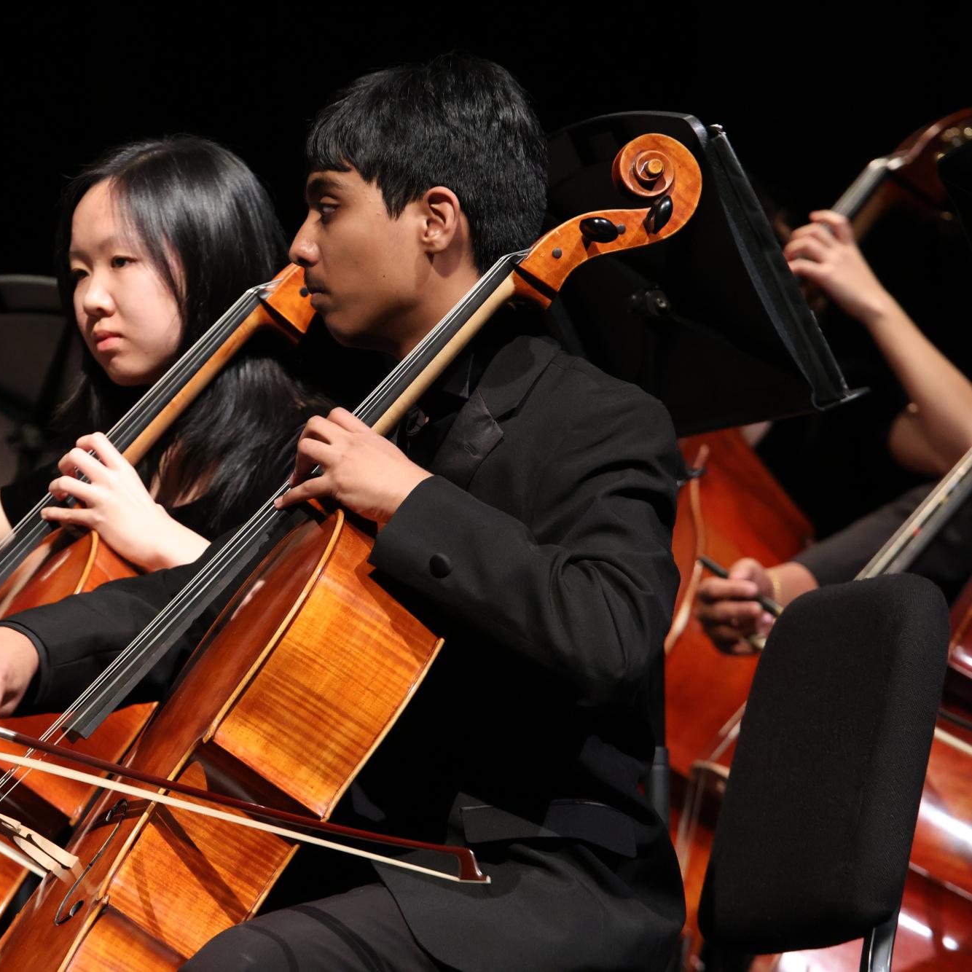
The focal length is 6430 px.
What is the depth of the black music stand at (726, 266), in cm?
585.8
